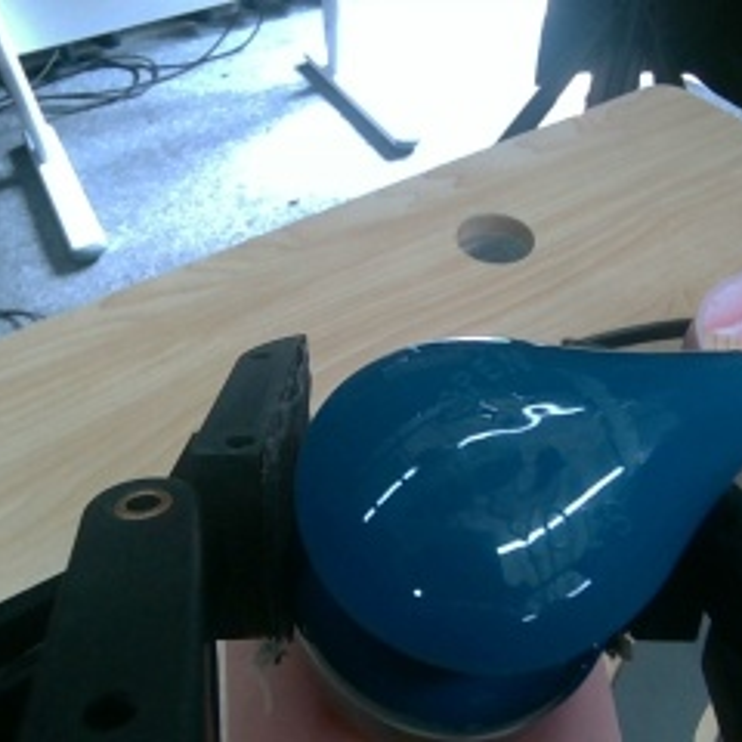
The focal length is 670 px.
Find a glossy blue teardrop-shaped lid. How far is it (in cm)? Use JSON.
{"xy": [517, 468], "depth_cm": 7.4}
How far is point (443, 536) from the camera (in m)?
0.07
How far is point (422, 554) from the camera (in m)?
0.07
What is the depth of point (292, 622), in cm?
8.5
